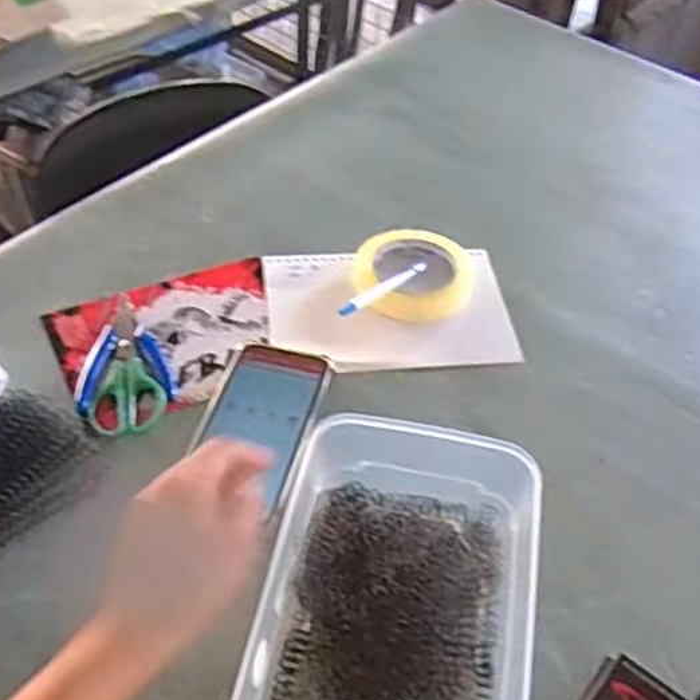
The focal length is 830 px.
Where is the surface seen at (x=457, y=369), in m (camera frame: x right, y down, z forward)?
(0.094, 0.017, 0.709)

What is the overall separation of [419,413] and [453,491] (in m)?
0.097

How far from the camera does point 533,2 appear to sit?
2328 mm

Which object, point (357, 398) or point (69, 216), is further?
point (69, 216)

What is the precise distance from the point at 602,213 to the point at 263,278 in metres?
0.380

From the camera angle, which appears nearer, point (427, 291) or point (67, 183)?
point (427, 291)

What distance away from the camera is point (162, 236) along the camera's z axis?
0.803m

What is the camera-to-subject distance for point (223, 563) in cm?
40.4

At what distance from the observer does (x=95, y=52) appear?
56.01 inches

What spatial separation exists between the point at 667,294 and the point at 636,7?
181.6 cm

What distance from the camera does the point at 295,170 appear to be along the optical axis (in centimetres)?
91.6

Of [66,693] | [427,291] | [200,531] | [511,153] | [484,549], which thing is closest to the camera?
[66,693]

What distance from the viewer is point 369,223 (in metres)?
0.864

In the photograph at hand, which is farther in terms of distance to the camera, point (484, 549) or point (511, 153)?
point (511, 153)

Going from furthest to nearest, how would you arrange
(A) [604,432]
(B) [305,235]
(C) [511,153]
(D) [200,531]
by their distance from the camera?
(C) [511,153] → (B) [305,235] → (A) [604,432] → (D) [200,531]

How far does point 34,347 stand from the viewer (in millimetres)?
691

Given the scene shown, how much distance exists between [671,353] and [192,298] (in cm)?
42.9

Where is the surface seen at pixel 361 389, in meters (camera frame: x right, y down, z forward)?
(0.010, 0.033, 0.674)

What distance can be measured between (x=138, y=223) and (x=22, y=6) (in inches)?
27.21

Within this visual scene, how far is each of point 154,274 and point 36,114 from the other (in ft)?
2.578

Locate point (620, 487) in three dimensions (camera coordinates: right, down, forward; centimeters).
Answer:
(20.5, 10.4, 61.1)

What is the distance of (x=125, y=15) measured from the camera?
56.89 inches

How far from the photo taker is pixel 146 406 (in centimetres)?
64.9
